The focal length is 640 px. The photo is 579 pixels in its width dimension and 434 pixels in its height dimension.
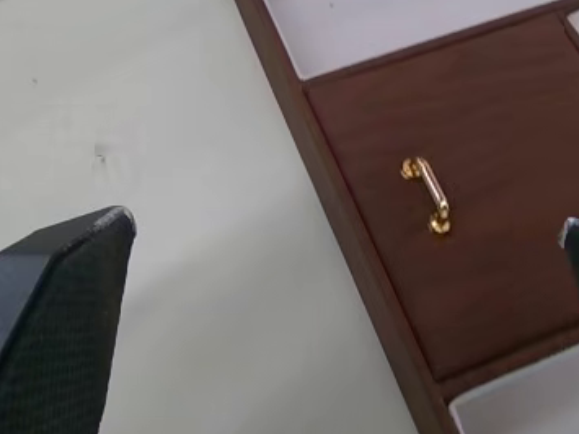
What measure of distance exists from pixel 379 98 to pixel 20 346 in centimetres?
12.7

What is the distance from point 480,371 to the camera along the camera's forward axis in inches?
5.64

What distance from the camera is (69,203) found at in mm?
188

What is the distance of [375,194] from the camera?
161 millimetres

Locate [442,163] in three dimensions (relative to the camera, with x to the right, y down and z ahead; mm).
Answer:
(39, -14, 163)

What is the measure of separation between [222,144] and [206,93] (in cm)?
1.9

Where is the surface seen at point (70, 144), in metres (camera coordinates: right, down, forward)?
(-0.068, -0.022, 0.196)

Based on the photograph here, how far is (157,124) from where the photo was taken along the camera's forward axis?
0.198 metres

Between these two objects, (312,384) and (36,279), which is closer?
(36,279)

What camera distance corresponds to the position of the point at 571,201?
15.9 cm

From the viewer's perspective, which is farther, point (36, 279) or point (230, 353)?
point (230, 353)

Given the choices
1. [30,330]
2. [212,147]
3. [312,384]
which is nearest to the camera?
[30,330]

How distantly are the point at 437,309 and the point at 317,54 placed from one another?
99 mm

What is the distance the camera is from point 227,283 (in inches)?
7.03

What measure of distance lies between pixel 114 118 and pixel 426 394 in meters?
0.124

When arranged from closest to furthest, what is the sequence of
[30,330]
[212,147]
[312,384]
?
[30,330] < [312,384] < [212,147]

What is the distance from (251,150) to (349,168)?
4.2 cm

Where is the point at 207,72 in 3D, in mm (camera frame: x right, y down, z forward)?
(-27, -47, 206)

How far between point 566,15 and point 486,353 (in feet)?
0.349

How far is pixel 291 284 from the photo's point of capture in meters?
0.179

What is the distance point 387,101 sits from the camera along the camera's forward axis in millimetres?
171

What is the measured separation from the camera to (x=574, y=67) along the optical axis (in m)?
0.175

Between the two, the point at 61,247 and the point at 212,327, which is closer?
the point at 61,247
